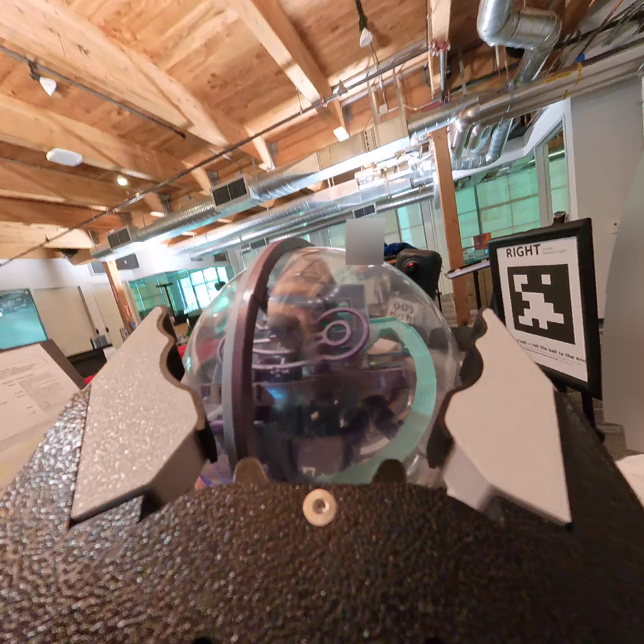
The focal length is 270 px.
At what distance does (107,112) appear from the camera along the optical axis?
9.664 feet

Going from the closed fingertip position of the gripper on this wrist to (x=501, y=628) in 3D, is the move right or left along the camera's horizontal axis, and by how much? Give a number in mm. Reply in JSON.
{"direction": "right", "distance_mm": 25}

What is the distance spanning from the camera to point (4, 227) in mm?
4866

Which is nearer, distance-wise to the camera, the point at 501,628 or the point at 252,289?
the point at 501,628

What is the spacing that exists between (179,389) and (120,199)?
5.920 meters

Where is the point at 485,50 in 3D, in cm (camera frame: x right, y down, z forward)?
(191.1, -317.7, 315.7)

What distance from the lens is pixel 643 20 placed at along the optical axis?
254.8 cm

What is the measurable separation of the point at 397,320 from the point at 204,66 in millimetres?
3723

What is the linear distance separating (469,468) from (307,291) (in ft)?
0.309

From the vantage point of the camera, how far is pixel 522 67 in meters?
2.556

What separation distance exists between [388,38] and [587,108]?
2.191m

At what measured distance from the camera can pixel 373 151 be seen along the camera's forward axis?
3.395m

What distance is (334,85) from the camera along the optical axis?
3.308 meters

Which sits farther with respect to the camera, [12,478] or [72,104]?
[72,104]

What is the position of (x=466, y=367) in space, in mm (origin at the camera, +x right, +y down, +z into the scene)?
(51, 16, 96)

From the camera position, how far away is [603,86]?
2.578 metres

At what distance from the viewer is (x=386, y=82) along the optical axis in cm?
342.9

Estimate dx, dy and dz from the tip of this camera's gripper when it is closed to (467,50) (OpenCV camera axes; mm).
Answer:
(1708, -3175, 3021)

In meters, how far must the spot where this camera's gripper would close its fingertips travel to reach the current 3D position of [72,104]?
4.237

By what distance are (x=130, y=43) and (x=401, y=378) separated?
3.588 metres

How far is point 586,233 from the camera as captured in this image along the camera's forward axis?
429mm

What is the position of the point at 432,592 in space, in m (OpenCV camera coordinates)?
(0.017, 0.041, 0.041)

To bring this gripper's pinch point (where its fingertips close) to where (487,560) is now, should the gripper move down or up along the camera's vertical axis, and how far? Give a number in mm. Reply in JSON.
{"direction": "down", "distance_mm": 53}

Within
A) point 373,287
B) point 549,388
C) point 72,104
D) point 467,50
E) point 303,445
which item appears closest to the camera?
point 549,388

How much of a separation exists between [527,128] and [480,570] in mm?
5803

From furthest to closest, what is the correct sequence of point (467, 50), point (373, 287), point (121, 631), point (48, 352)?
point (467, 50), point (48, 352), point (373, 287), point (121, 631)

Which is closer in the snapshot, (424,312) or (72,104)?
(424,312)
